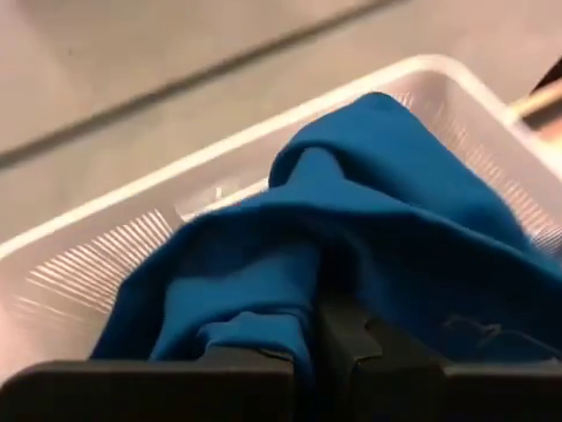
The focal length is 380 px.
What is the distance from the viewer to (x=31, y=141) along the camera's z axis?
1.532 metres

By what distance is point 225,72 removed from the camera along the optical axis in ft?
5.477

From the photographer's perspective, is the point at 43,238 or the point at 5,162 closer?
the point at 43,238

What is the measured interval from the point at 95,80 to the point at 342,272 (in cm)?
188.5

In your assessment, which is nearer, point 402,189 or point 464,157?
point 402,189

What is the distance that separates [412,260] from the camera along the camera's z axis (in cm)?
10.6

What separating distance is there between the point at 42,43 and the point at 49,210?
0.934 m

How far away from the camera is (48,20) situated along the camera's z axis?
6.058 feet

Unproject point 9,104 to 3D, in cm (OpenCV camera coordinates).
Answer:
(-120.6, -47.2, 162.0)

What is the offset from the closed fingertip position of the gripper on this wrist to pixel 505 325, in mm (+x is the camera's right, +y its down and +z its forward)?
(62, 14, 5)

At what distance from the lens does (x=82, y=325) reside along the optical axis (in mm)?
264

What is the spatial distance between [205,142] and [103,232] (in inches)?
52.83

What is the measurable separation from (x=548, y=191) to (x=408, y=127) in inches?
5.34

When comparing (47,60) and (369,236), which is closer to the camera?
(369,236)

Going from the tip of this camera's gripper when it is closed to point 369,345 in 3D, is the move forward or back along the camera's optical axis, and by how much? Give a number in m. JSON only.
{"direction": "back", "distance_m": 0.047}

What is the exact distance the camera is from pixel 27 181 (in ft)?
4.746

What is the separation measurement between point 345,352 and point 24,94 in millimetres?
2042

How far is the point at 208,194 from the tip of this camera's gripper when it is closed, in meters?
0.142

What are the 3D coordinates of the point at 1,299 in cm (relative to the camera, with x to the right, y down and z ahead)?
(-15.4, 4.9, 19.9)

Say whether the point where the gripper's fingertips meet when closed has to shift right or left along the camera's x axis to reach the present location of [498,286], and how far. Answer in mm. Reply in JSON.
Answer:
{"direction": "right", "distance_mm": 56}

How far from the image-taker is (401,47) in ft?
5.612

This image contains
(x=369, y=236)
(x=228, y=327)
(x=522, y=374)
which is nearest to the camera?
(x=522, y=374)

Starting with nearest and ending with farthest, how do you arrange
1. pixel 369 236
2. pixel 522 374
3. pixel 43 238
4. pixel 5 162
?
pixel 522 374 < pixel 369 236 < pixel 43 238 < pixel 5 162

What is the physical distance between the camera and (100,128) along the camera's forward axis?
1551 mm

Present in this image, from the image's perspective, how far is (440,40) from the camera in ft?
5.658

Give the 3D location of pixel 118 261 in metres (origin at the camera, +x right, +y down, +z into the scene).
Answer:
(-0.107, 0.034, 0.245)

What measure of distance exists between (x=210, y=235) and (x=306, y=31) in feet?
6.137
